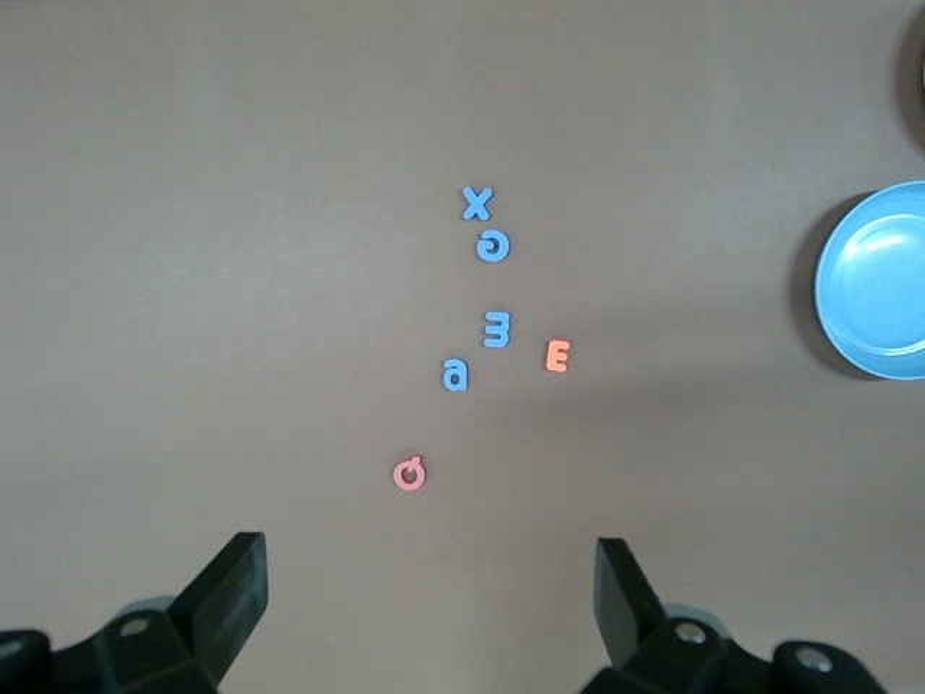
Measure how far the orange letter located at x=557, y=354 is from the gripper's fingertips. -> 0.439 m.
